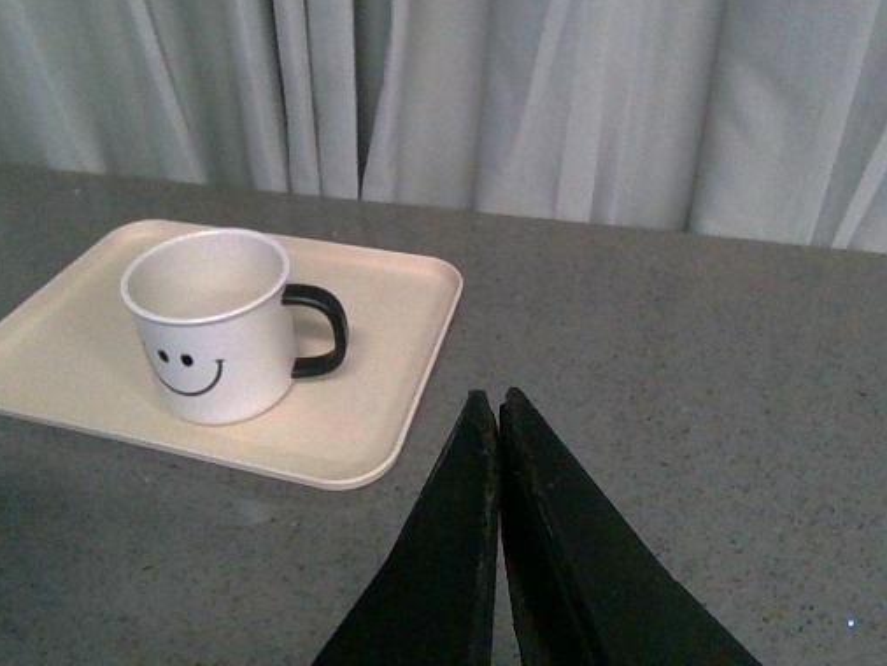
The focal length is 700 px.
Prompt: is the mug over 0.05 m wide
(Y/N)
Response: Y

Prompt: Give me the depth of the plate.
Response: 0.484 m

